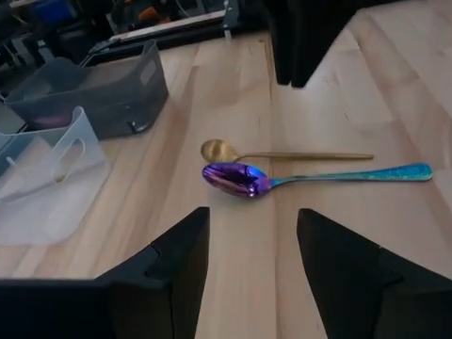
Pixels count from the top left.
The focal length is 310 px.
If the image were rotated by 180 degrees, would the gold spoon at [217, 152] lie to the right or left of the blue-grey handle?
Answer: right
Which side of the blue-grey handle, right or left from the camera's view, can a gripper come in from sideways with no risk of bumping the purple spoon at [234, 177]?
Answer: right
